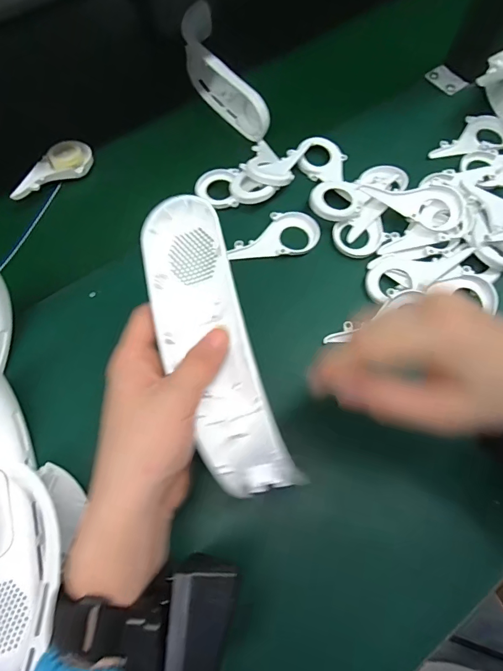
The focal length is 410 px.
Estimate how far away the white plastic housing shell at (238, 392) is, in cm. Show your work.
Edges: (161, 202), (257, 494)
Real span ≈ 19.2 cm
Span in pixels = √((257 − 161)² + (494 − 202)²) = 307 px
Depth = focal length × real span ÷ span in pixels = 410 × 19.2 ÷ 307 = 25.6 cm
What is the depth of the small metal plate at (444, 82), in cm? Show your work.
Edges: (425, 75), (469, 85)
Real span ≈ 5.2 cm
Span in pixels = √((469 − 425)² + (85 − 75)²) = 45 px
Depth = focal length × real span ÷ span in pixels = 410 × 5.2 ÷ 45 = 47.4 cm
